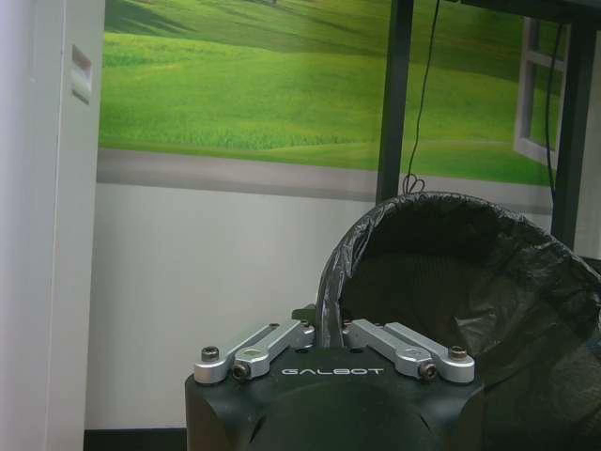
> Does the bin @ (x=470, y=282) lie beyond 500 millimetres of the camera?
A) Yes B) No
B
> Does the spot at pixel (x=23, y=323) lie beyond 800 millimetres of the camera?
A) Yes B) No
B
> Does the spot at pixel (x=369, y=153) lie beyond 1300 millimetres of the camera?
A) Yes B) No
B
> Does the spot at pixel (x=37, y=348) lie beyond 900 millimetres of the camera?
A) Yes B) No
B
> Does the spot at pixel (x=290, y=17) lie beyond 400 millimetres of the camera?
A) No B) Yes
B
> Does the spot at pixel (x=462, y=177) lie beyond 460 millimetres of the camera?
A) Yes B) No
A
